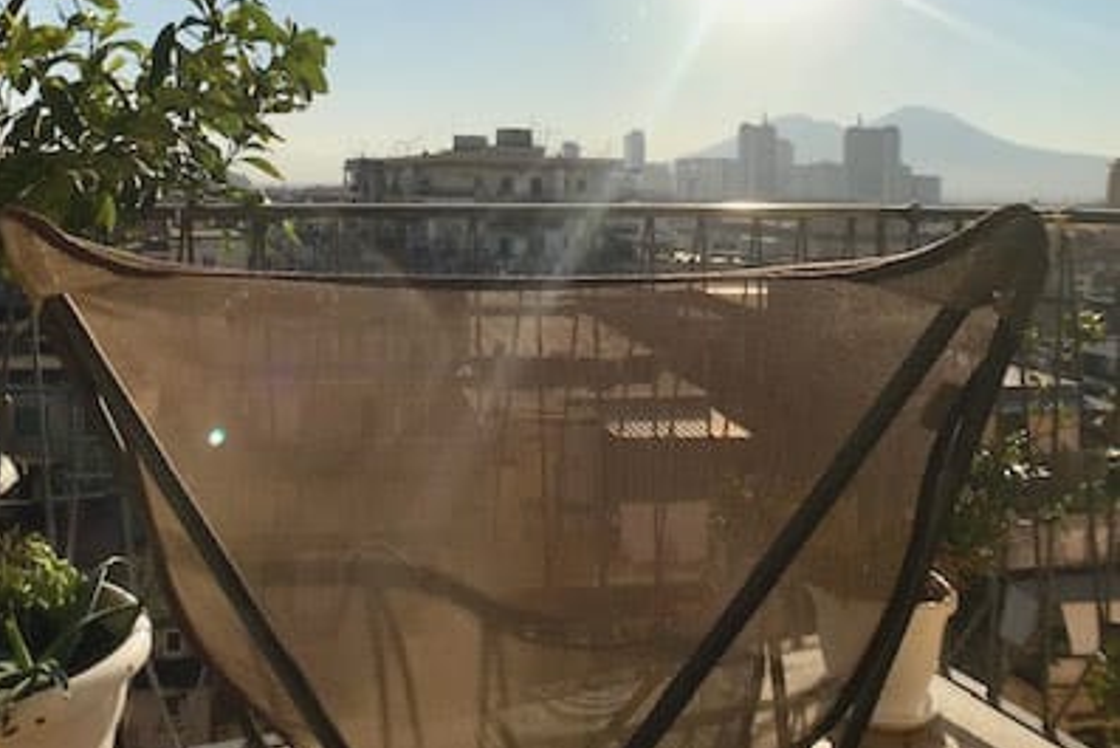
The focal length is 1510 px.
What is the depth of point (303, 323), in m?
1.685
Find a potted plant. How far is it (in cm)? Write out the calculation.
Location: (940, 588)
Edges: (842, 673), (1022, 438)
Size in pixels = √((1022 - 842)² + (673 - 438)²) = 296 px
Real size ≈ 49.0 cm
Distance from the camera = focal length · real size / size in pixels = 1510 · 49.0 / 296 = 250.0 cm
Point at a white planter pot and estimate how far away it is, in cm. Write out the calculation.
Location: (907, 659)
Edges: (811, 588), (932, 707)
Size in pixels = √((932 - 811)² + (707 - 588)²) = 170 px
Real size ≈ 27.9 cm
Distance from the camera = focal length · real size / size in pixels = 1510 · 27.9 / 170 = 247.8 cm
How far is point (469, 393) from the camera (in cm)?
166.2
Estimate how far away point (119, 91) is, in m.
2.001
